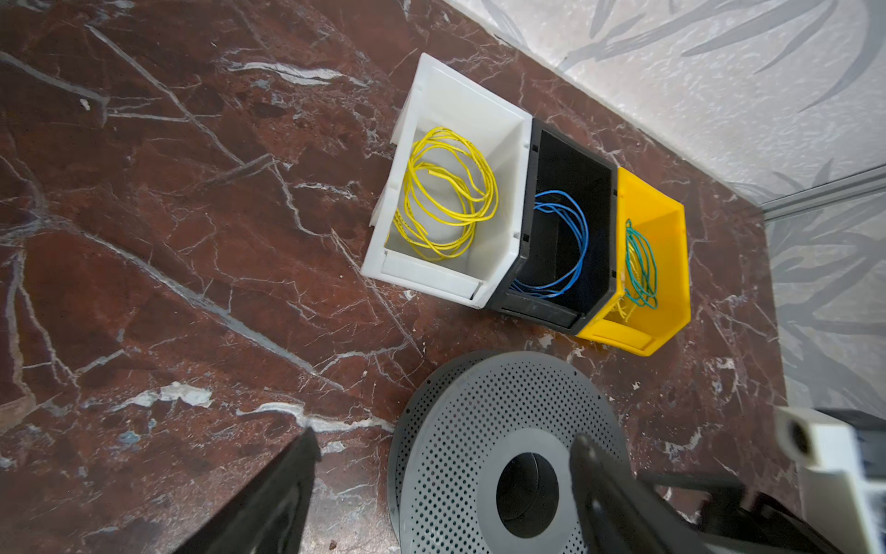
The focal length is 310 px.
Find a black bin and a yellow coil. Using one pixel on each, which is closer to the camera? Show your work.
Black bin: at (570, 170), depth ≈ 35.9 cm
Yellow coil: at (465, 220), depth ≈ 28.5 cm
Comparison: 28.5 < 35.9
Closer to the camera: yellow coil
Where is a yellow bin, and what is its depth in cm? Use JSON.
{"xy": [653, 212], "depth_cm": 40.3}
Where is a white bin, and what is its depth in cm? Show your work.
Position in the image: (447, 100)
Edge pixels: (429, 293), (482, 87)
Size in the image = √((482 − 429)² + (293 − 87)²) = 213 px
True size ≈ 18.5 cm
Depth = focal length × true size ÷ size in the image = 310 × 18.5 ÷ 213 = 26.9 cm
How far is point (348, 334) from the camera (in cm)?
27.7
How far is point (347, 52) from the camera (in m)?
0.328
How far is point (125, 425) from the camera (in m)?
0.209
